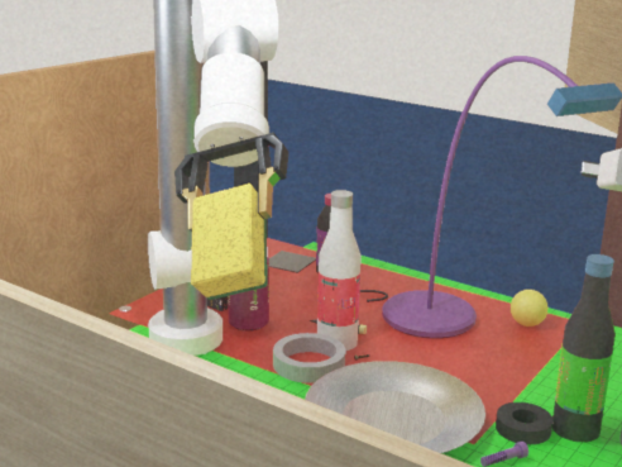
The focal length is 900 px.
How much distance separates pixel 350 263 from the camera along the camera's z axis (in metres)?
1.256

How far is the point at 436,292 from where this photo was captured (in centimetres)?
145.6

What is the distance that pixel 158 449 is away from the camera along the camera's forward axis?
0.767 m

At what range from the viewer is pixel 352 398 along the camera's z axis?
1.170 m

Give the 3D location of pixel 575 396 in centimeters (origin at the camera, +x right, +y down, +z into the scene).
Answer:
(32.0, 19.7, 107.1)

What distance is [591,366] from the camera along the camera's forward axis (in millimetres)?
1052

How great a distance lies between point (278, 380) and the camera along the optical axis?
1.221 meters

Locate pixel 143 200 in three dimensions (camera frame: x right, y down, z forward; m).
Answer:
(-0.317, -0.062, 1.709)

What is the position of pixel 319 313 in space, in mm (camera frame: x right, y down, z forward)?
(12, 116, 1299)

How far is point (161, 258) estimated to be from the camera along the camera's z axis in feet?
4.027

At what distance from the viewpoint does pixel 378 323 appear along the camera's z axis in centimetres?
138.9

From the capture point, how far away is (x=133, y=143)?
1.656m

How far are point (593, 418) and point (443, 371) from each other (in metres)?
0.235
